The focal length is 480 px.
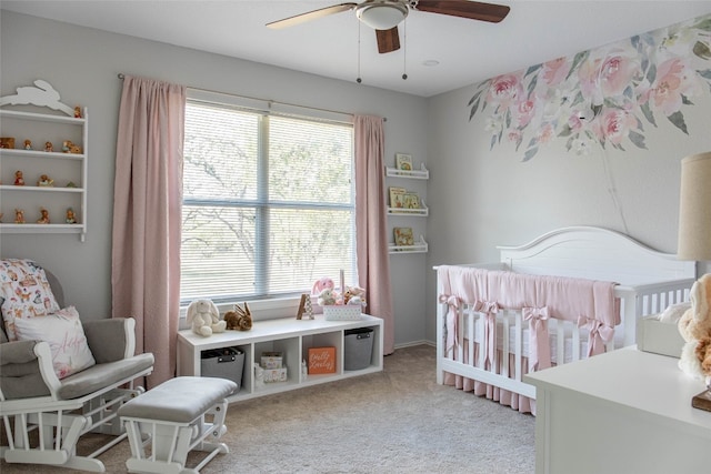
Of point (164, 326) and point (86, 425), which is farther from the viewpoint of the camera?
point (164, 326)

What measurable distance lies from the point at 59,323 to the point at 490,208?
3218 millimetres

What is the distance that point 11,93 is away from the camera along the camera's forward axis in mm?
2777

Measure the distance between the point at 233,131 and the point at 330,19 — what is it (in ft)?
3.80

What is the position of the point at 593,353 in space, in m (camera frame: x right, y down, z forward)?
(1.22, 0.60, 2.46)

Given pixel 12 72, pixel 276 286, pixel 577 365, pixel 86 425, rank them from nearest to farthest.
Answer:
pixel 577 365, pixel 86 425, pixel 12 72, pixel 276 286

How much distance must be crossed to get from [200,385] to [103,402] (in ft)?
2.24

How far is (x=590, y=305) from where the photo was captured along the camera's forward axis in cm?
250

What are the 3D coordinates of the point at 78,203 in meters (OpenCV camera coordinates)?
(-1.72, -0.21, 2.97)

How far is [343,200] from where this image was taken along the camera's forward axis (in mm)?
4160

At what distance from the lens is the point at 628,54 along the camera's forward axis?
10.3 ft

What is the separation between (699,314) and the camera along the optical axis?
113 centimetres

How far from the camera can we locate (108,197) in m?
3.06

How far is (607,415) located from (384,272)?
10.2 ft

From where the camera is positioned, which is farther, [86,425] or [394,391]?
[394,391]

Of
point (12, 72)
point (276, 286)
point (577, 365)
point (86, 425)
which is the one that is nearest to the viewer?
point (577, 365)

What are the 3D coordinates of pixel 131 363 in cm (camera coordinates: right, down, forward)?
(-119, 67, 254)

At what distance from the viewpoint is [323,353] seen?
3545mm

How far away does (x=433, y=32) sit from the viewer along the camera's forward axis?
3064mm

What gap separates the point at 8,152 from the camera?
107 inches

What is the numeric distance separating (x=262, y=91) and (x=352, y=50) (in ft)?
2.56

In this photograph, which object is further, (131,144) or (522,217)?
(522,217)

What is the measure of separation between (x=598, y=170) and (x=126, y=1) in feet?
10.4
